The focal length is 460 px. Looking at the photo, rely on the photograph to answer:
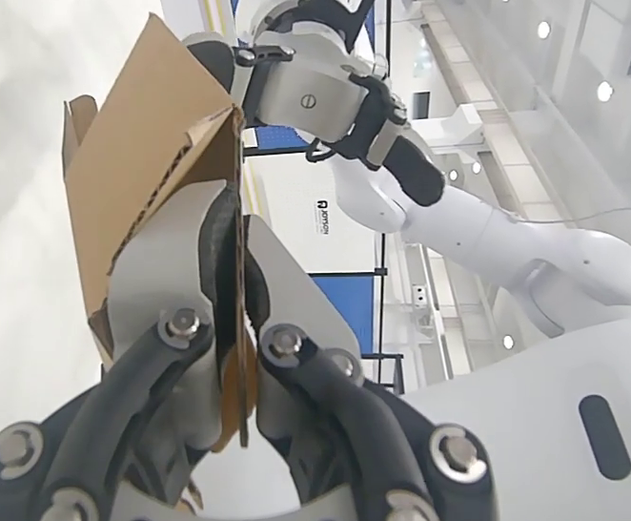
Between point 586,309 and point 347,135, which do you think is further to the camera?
point 586,309

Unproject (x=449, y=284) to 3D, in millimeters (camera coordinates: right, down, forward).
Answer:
(1650, 293, 6057)

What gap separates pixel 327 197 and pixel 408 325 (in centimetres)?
229.8

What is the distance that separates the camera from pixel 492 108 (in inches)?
254.01

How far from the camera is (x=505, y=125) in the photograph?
6354 mm

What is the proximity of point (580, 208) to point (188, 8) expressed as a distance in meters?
4.852

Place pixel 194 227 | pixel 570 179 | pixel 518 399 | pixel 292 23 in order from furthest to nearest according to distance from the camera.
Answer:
1. pixel 570 179
2. pixel 518 399
3. pixel 292 23
4. pixel 194 227

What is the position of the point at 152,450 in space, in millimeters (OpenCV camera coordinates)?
(-28, 33, 78)

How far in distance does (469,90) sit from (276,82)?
699.9 centimetres

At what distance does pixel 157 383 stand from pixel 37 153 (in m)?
0.334

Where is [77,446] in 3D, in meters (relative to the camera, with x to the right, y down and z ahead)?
(-0.035, 0.028, 0.065)

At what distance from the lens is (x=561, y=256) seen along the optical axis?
58.6 cm

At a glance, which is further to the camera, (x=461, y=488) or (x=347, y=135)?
(x=347, y=135)

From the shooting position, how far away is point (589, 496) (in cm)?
38.3

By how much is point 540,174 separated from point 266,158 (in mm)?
3760

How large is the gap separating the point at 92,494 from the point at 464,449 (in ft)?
0.183

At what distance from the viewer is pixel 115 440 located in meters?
0.067

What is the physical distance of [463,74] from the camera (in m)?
6.578

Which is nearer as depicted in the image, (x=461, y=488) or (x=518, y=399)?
(x=461, y=488)

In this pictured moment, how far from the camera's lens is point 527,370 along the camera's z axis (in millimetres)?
483

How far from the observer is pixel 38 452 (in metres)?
0.066

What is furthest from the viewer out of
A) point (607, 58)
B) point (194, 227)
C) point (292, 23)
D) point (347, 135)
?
point (607, 58)

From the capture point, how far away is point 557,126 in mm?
5745
